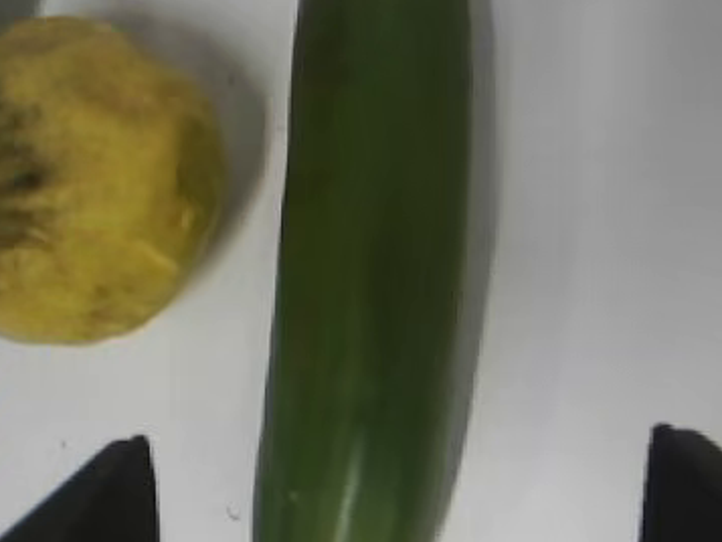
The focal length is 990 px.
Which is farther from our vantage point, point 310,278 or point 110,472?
point 310,278

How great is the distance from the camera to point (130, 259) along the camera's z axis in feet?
0.704

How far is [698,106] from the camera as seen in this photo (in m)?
0.234

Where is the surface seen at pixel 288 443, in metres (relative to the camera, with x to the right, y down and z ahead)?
(-0.016, 0.037, 0.213)

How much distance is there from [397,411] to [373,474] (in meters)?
0.014

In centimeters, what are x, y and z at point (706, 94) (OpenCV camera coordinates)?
(8.2, -4.2, 23.4)

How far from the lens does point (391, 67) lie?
0.211 meters

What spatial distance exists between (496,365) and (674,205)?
57mm

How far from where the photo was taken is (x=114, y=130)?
0.206 metres

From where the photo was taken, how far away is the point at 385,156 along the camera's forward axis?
209 mm

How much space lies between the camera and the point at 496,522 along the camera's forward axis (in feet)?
0.784

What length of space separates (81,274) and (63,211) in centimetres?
1.5

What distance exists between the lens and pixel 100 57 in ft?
0.703

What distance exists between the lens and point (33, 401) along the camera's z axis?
268mm

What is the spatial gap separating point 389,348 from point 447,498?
55mm

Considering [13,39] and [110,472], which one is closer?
[110,472]

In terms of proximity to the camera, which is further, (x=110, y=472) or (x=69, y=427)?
(x=69, y=427)

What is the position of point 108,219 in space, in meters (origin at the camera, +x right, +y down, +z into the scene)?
(-0.052, -0.011, 0.207)

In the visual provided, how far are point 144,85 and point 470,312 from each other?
93 millimetres

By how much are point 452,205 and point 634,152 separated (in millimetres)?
52

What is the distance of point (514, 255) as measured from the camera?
242mm
